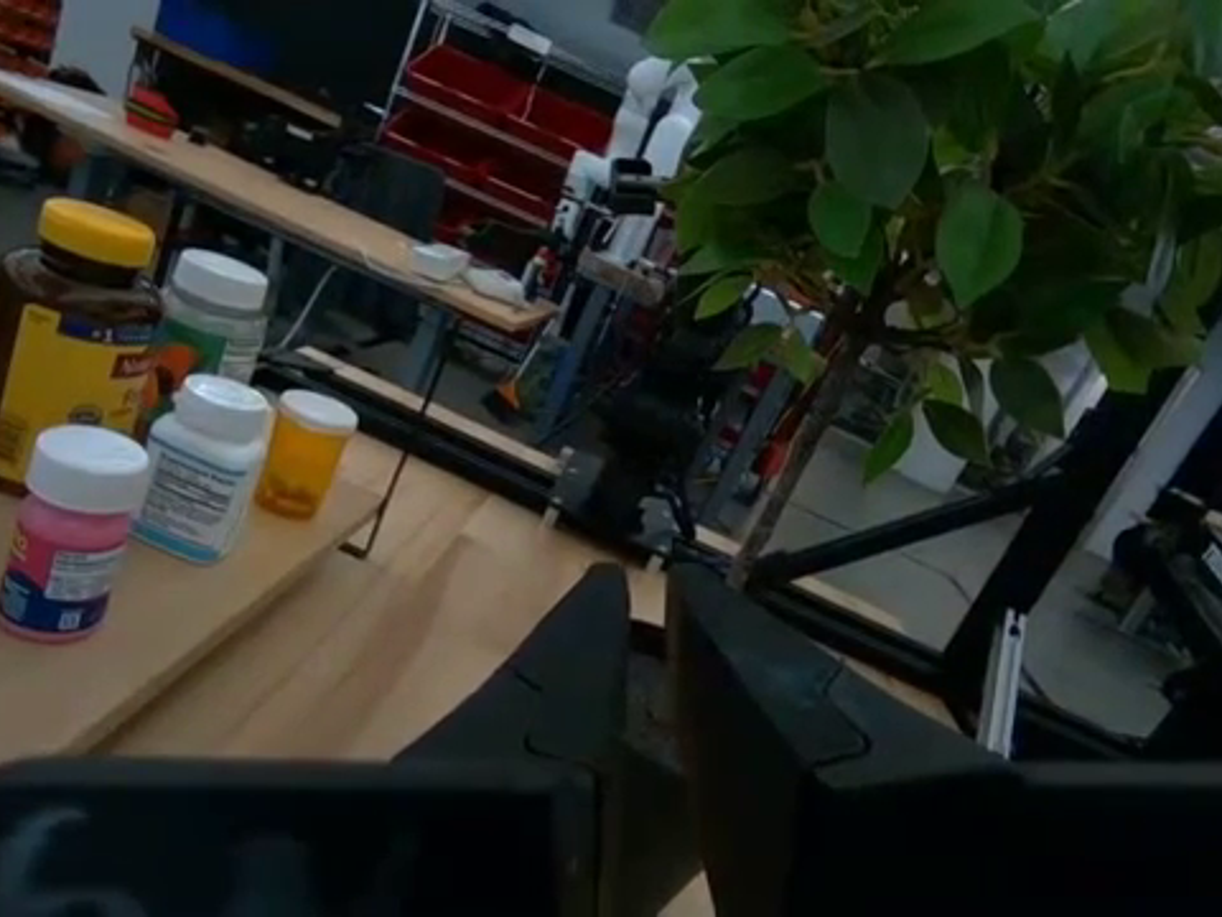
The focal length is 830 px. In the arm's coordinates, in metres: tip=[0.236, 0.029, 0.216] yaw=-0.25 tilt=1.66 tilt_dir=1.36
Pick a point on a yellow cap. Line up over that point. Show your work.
Yellow cap: pixel (92, 230)
Going straight down, the gripper lands: below the picture
Gap right in the picture ≈ -0.235 m
Gap up in the picture ≈ 0.282 m
Picture right, in the arm's axes = (cos(yaw), sin(yaw)) = (cos(-0.25), sin(-0.25)) = (0.969, -0.247)
Picture up, in the arm's axes = (-sin(yaw), cos(yaw)) = (0.247, 0.969)
Move = gap right * picture right + gap up * picture up = -0.235 * (0.969, -0.247) + 0.282 * (0.247, 0.969) = (-0.158, 0.331) m
Goal = tip + move = (0.236, 0.029) + (-0.158, 0.331) = (0.078, 0.360) m
Length of the move = sqrt((-0.158)^2 + 0.331^2) = 0.367 m
Lined up before moving (within 0.02 m)? 0.367 >= 0.02, so no
